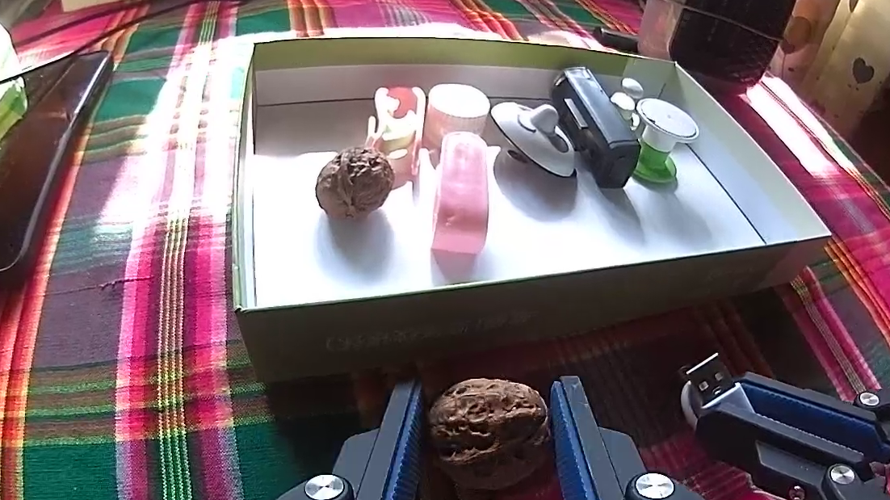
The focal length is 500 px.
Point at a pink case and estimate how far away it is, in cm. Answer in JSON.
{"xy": [462, 169], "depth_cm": 17.5}
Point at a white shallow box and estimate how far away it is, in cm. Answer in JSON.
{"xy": [386, 300], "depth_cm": 11.9}
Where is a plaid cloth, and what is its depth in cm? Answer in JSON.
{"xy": [130, 377], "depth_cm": 12.2}
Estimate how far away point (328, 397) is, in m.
0.14
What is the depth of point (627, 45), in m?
0.36
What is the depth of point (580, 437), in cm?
9.4
